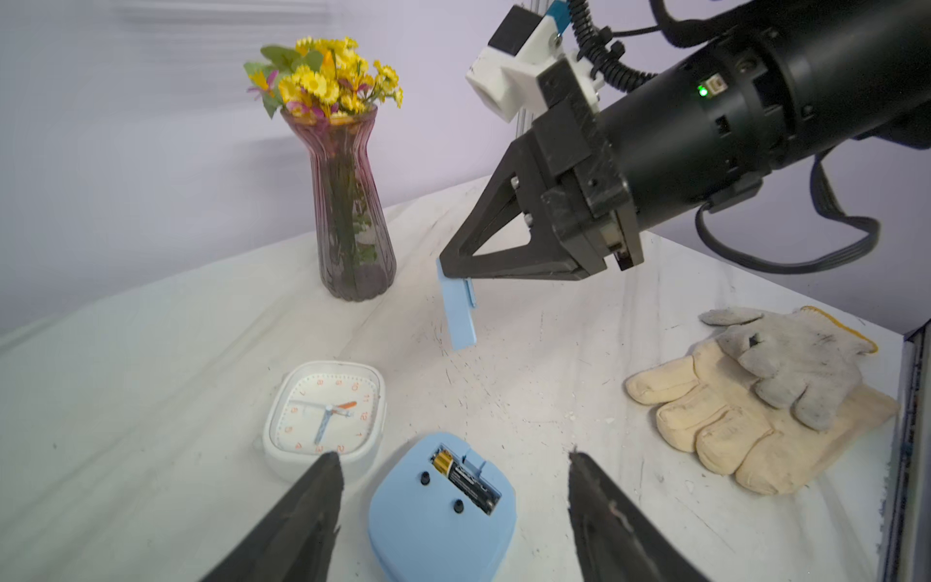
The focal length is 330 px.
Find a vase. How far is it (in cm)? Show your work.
Pixel: (354, 243)
Edge pixels: (330, 119), (353, 300)
Apparent span = sqrt((353 - 330)^2 + (300 - 119)^2) = 182 px
Real span: about 20.2 cm
Depth = focal length * real span / apparent span = 330 * 20.2 / 182 = 36.6 cm
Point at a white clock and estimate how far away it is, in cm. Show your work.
Pixel: (328, 409)
Edge pixels: (266, 421), (384, 421)
Apparent span = 384 - 266 = 118 px
Real span: about 9.1 cm
Depth = focal length * real span / apparent span = 330 * 9.1 / 118 = 25.4 cm
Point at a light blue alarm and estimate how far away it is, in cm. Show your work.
Pixel: (444, 506)
Edge pixels: (370, 507), (515, 507)
Apparent span = 515 - 370 = 145 px
Real span: about 10.0 cm
Depth = focal length * real span / apparent span = 330 * 10.0 / 145 = 22.8 cm
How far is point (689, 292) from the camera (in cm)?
47.7
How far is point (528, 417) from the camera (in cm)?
32.0
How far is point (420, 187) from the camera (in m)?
0.716
